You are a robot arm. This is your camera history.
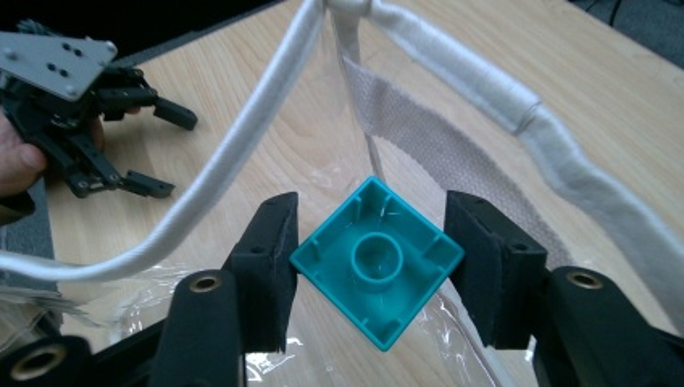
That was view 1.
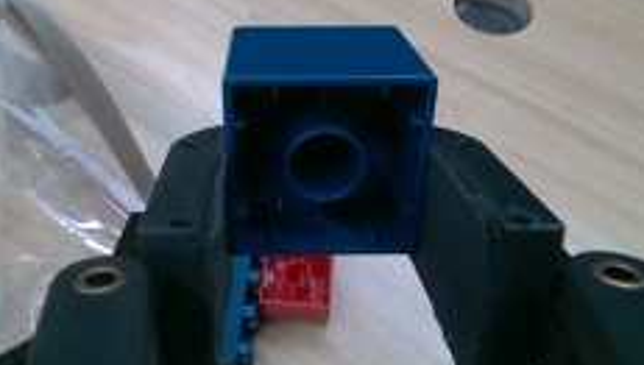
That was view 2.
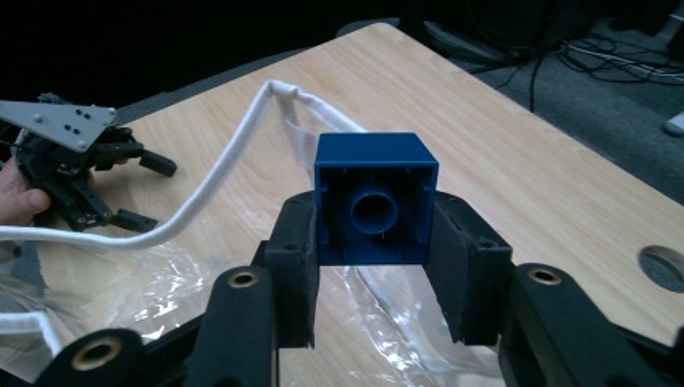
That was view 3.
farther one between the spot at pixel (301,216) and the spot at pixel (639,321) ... The spot at pixel (639,321).
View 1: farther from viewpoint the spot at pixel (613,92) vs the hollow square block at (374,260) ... The spot at pixel (613,92).
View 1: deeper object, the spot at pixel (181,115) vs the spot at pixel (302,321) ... The spot at pixel (181,115).
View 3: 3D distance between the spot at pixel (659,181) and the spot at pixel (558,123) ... 373 mm.
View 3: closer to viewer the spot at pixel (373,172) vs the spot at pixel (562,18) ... The spot at pixel (373,172).
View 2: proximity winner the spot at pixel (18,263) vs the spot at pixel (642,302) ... The spot at pixel (642,302).
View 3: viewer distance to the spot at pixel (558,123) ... 1365 mm.
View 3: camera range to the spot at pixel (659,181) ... 1174 mm.
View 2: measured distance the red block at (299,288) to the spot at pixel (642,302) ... 215 mm.
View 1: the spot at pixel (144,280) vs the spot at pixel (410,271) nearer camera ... The spot at pixel (410,271).
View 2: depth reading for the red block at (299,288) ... 275 mm.
